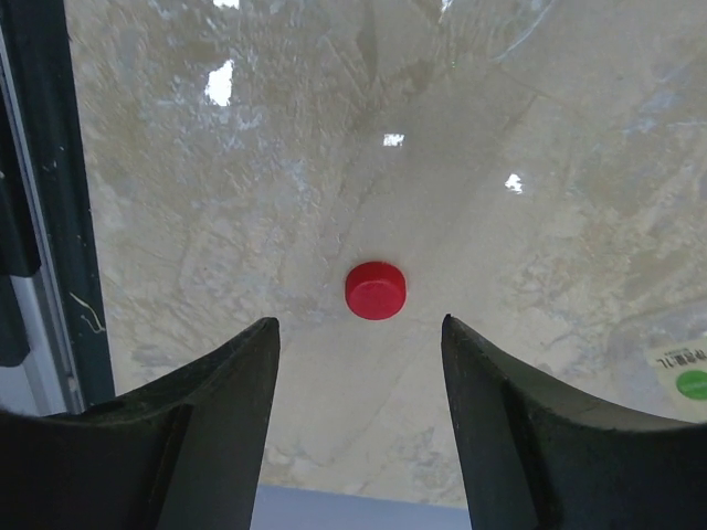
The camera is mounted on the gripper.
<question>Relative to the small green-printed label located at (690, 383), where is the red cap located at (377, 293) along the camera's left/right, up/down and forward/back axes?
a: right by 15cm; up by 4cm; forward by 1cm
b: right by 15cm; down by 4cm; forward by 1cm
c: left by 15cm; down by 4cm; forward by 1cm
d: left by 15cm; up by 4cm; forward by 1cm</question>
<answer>d</answer>
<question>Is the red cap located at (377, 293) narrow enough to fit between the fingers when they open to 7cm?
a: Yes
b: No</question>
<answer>a</answer>
